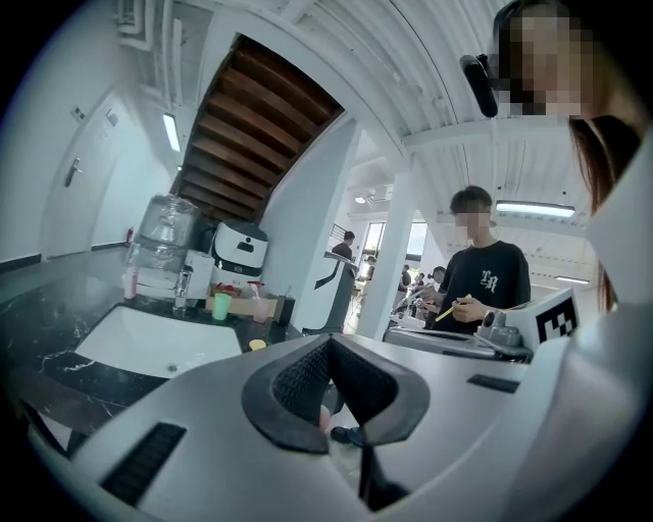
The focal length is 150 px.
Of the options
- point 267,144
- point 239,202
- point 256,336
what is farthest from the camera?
point 239,202

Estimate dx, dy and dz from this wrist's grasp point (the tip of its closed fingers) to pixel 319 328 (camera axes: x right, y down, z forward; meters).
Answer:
(-0.092, 0.679, 1.404)

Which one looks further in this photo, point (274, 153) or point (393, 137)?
point (274, 153)

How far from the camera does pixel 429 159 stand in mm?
1616

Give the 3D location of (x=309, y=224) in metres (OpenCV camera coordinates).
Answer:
(-0.155, -0.287, 1.284)

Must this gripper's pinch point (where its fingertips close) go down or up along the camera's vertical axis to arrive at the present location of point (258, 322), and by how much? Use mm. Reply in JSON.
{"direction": "down", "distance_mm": 232}

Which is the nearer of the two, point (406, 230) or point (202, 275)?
point (202, 275)

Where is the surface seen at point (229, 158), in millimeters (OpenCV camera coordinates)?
(-1196, -1213, 1480)

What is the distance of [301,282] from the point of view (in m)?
1.138

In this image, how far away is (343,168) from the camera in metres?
1.200

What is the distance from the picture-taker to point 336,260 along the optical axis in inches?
63.62

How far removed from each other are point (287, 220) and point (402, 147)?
154.5 centimetres

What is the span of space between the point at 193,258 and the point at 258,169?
1.425 m

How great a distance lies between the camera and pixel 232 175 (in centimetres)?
173.2

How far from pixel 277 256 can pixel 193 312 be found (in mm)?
1132

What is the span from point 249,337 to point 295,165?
2.269 metres

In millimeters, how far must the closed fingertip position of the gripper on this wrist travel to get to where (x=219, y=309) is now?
600

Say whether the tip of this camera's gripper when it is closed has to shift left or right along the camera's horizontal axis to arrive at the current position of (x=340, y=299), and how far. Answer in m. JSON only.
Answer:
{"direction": "right", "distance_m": 0.129}

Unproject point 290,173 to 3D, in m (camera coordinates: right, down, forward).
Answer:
(-0.566, -1.276, 2.112)

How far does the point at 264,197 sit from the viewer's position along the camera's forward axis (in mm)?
2091

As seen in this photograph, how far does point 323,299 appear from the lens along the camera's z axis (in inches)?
60.41

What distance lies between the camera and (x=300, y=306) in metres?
1.097

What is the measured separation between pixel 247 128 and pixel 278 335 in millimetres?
2027

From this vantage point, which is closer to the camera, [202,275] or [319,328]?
[202,275]

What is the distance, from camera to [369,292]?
5.390 feet

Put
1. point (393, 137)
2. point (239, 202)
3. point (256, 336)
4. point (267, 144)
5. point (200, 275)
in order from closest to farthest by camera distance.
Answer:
point (256, 336), point (200, 275), point (393, 137), point (267, 144), point (239, 202)

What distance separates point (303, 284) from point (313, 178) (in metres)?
1.098
